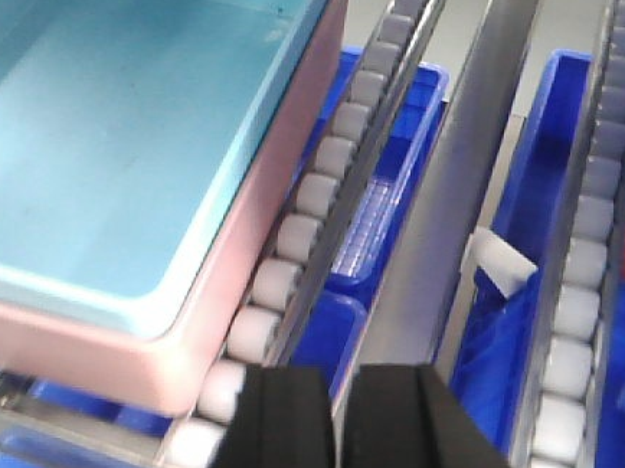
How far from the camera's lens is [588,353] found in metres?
0.38

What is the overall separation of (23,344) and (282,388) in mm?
272

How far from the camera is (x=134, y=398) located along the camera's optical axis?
0.36 meters

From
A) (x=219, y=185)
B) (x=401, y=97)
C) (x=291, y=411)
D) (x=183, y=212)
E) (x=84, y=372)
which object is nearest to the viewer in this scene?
(x=291, y=411)

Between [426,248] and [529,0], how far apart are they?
0.24 meters

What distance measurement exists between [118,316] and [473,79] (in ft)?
0.95

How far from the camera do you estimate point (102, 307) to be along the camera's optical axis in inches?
11.34

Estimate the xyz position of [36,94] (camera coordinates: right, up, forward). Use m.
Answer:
(-0.176, 0.090, 0.465)

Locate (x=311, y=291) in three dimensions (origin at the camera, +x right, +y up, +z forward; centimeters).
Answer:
(0.0, -3.5, 43.0)

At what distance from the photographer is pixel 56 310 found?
30.5 cm

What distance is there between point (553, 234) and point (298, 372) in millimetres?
359

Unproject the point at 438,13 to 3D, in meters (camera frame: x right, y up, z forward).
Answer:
(0.106, 0.187, 0.595)

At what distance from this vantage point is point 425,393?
0.11 meters

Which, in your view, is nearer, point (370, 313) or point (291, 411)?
point (291, 411)

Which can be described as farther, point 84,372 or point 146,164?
point 146,164

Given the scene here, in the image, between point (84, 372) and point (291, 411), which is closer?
point (291, 411)

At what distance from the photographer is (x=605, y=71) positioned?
0.52 metres

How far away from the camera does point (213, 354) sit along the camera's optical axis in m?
0.39

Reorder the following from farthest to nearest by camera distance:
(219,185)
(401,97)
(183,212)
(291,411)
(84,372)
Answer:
1. (401,97)
2. (183,212)
3. (84,372)
4. (219,185)
5. (291,411)

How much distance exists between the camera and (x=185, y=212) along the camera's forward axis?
0.42 m

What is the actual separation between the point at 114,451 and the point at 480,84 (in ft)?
1.02

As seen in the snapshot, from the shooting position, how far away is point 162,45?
0.49 meters

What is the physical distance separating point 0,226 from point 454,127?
10.75 inches
